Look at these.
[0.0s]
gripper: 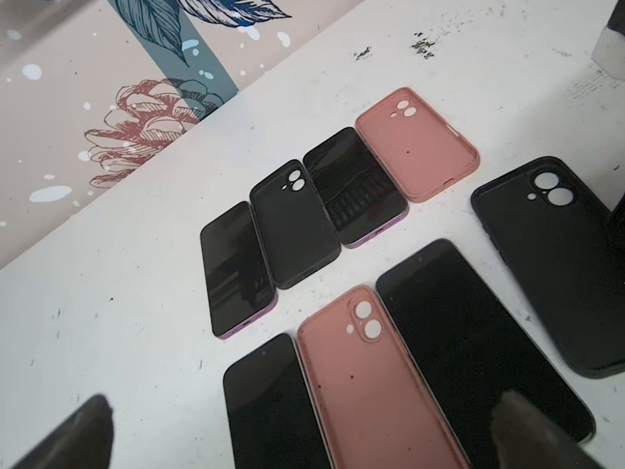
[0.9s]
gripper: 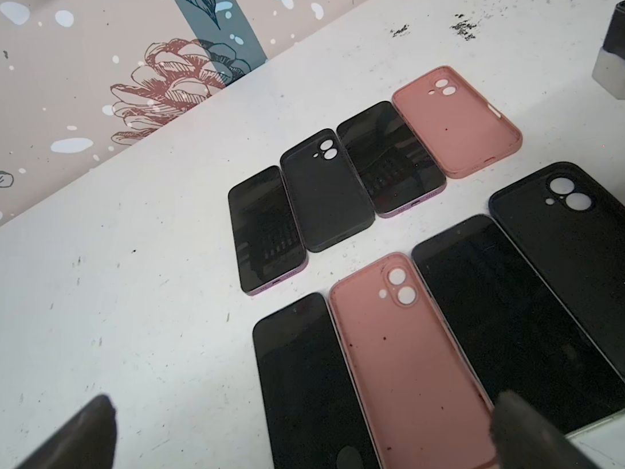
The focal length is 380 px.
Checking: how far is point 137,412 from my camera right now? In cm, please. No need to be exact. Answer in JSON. {"estimate_cm": 36}
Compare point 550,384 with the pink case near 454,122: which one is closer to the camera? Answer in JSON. {"estimate": "point 550,384"}
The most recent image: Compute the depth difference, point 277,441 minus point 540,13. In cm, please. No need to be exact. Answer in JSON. {"estimate_cm": -15}
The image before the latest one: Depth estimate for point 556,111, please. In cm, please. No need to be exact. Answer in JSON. {"estimate_cm": 35}
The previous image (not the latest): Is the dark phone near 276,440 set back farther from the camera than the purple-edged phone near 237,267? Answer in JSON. {"estimate": false}
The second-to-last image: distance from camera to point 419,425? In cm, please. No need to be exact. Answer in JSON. {"estimate_cm": 27}
